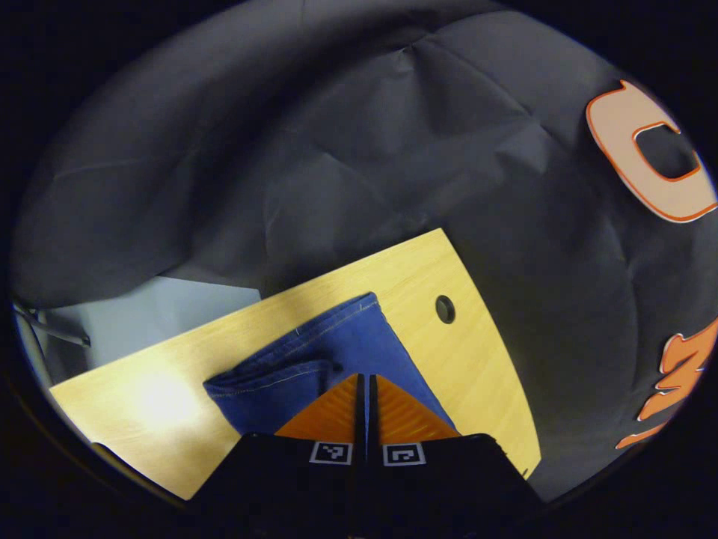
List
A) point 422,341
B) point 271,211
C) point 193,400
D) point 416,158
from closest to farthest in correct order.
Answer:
point 193,400
point 422,341
point 416,158
point 271,211

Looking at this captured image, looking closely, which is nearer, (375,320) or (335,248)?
(375,320)

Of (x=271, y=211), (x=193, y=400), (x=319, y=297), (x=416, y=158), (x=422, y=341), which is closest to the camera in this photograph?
(x=193, y=400)

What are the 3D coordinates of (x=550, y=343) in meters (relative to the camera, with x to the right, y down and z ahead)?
(0.433, 0.189, 0.391)

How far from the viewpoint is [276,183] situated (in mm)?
543

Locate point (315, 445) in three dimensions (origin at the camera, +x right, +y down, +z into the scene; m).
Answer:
(-0.016, 0.068, 0.060)

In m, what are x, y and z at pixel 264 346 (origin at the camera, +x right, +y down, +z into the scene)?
(-0.099, 0.090, 0.222)

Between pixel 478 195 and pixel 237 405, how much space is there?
0.538m

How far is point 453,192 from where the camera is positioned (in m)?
0.456

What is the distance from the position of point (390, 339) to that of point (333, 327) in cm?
8.5

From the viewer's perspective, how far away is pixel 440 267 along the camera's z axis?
461 millimetres

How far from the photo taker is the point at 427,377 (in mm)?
323

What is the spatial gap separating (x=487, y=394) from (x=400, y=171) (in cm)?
58.1

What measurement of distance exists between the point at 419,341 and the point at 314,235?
1.407 ft

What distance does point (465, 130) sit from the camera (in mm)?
355

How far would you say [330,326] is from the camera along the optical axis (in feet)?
0.892

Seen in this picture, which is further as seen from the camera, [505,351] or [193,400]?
[505,351]

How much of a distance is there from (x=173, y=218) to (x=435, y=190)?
0.649 meters

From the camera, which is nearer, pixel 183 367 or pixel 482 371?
pixel 183 367

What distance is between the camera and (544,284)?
1.224ft

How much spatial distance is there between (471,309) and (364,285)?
27.9 centimetres

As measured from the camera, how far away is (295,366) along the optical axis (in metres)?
0.218

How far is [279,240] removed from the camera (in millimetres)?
669
